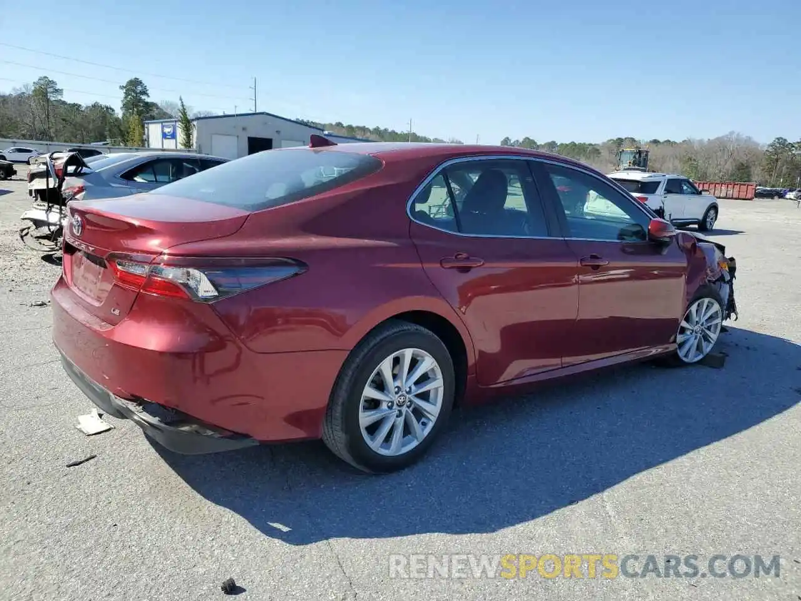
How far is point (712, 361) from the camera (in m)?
5.227
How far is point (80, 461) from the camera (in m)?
3.127
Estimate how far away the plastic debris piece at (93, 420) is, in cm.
352.0
